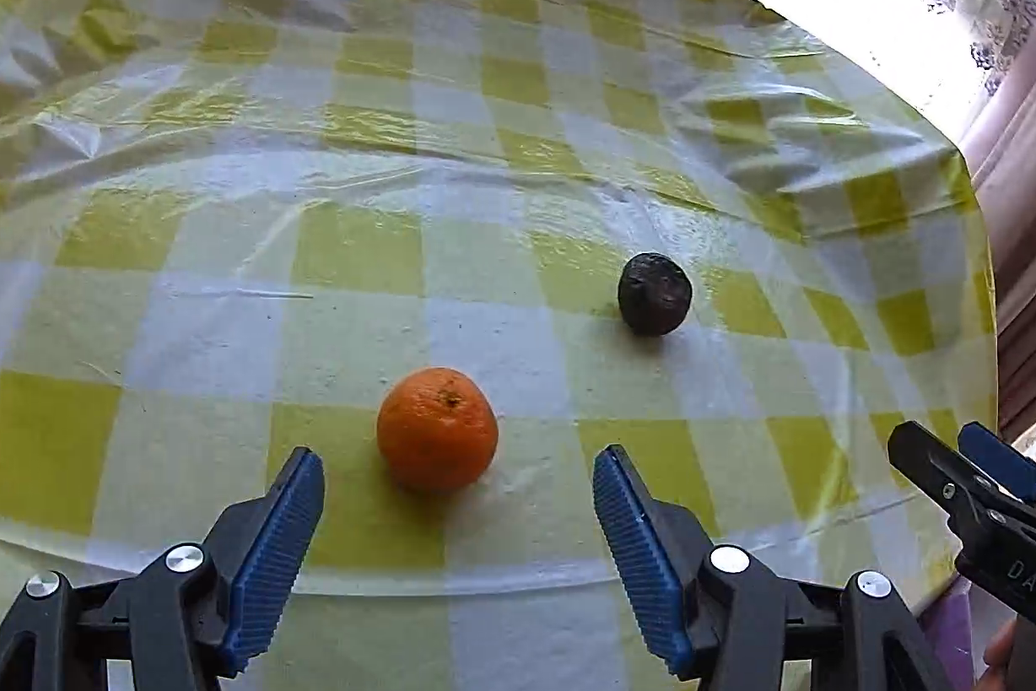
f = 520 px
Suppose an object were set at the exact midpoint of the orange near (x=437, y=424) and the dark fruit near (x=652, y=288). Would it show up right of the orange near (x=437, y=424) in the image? yes
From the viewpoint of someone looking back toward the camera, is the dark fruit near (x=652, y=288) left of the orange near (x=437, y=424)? yes
